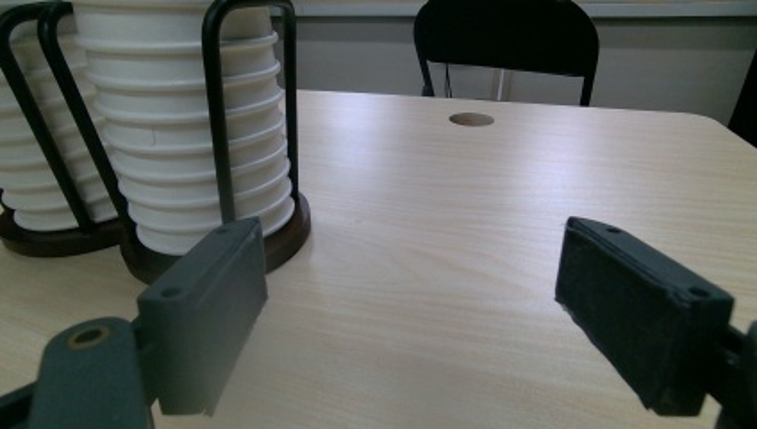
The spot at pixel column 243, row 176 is 2.1 inches above the table.
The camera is 5.2 inches above the table.
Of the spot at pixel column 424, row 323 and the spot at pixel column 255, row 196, the spot at pixel column 424, row 323 is lower.
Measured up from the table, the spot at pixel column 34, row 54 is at 4.2 inches.
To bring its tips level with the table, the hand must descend 2.7 inches.
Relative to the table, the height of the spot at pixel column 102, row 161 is 2.3 inches.
